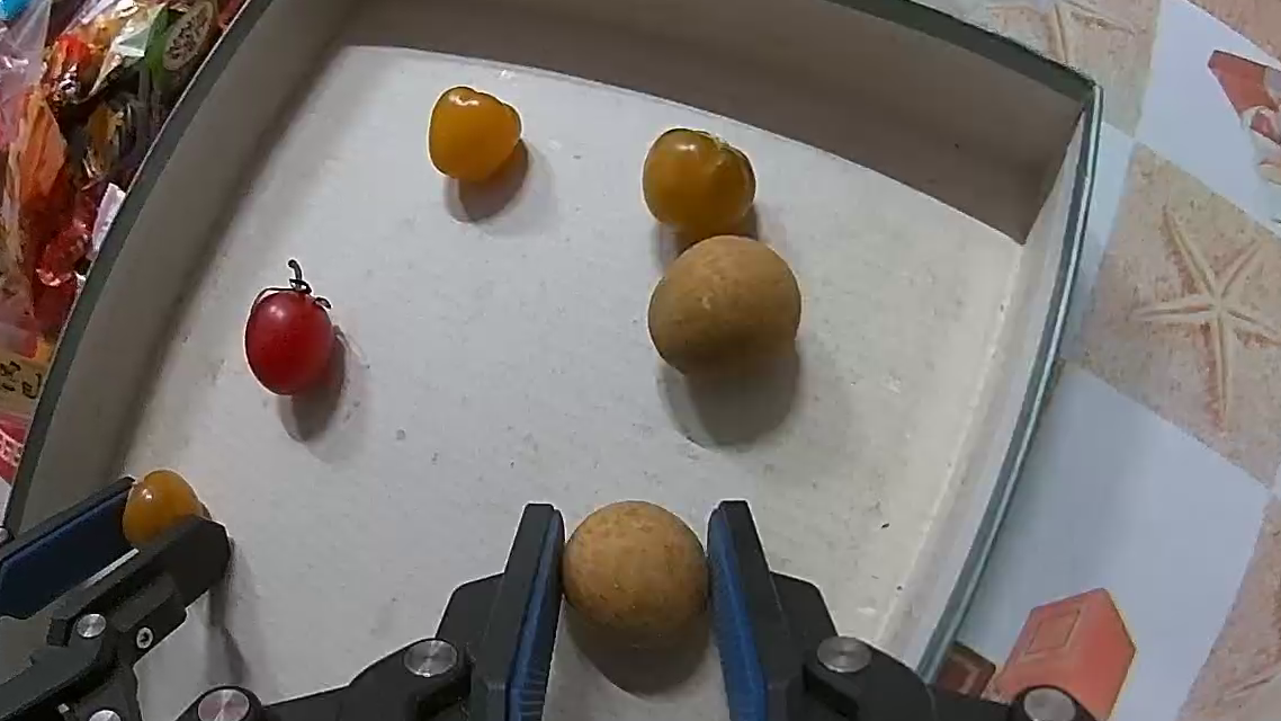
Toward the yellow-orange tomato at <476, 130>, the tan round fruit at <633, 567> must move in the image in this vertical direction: up.
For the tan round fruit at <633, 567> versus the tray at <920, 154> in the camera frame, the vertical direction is down.
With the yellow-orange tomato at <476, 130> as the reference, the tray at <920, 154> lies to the right in the picture.
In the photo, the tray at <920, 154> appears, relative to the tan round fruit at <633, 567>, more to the right.
